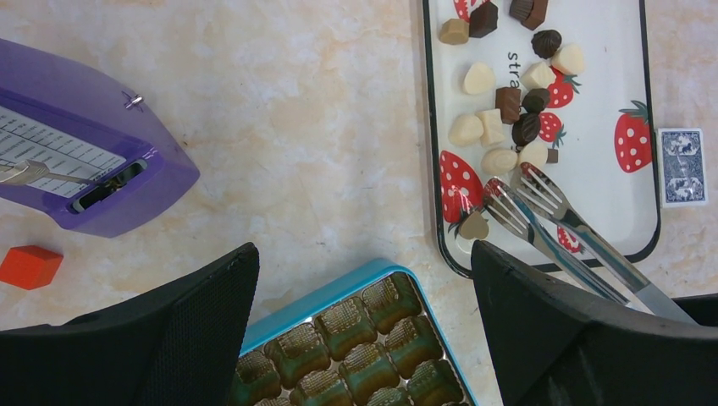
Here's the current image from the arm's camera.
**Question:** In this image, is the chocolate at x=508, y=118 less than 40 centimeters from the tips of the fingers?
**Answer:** Yes

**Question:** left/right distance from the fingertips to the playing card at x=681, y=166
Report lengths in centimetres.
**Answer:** right by 35.7

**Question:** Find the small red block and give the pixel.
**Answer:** x=30, y=265

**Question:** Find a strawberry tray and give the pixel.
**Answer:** x=610, y=76

